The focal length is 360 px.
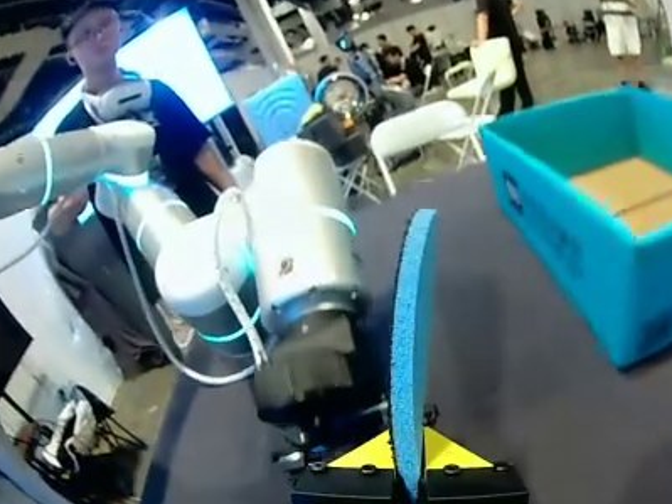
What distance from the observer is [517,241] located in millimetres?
441

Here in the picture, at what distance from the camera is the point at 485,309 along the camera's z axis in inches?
14.72

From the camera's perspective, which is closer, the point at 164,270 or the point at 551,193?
the point at 551,193

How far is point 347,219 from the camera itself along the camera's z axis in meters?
0.32

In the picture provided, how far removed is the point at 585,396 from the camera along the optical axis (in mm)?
228

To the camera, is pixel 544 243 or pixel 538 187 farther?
pixel 544 243

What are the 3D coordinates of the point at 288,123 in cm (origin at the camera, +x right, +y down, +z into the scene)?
(-44.9, -112.3, 297.8)

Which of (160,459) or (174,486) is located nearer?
(174,486)

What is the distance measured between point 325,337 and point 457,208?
1.456ft

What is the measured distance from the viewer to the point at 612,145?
0.45 metres

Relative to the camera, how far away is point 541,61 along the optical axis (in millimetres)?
4780

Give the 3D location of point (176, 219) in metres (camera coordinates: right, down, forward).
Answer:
(-0.224, -0.049, 0.458)

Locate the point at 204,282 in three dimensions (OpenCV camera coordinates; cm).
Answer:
(-12.3, 2.4, 31.4)

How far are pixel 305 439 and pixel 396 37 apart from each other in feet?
22.95

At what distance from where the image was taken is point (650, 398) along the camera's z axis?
0.19 m

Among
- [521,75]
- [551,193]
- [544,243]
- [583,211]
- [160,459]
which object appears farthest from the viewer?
[521,75]

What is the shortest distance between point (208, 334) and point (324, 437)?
190 mm

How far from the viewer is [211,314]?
1.081 ft

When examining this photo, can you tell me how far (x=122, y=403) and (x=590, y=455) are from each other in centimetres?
316.9

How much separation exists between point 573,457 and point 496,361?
13.0cm

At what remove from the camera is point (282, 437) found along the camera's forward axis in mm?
368

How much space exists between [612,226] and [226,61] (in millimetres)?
6802

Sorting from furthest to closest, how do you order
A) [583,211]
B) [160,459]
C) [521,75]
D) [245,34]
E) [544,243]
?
[245,34], [521,75], [160,459], [544,243], [583,211]
